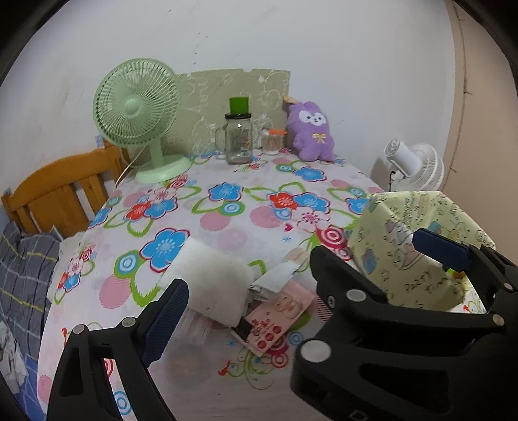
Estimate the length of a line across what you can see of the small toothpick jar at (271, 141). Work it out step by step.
Real size ≈ 7.0 cm
Edges: (261, 141), (284, 141)
Apparent size = 284 − 261 = 23 px
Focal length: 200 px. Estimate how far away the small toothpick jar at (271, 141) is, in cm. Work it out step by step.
Distance = focal length × real size ÷ apparent size = 200 × 7.0 ÷ 23 = 60.9 cm
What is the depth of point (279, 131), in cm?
54.6
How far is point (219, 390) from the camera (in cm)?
13.5
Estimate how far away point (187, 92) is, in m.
0.489
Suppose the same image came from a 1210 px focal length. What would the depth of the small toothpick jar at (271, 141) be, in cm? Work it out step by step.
Distance = focal length × real size ÷ apparent size = 1210 × 7.0 ÷ 23 = 368.3 cm
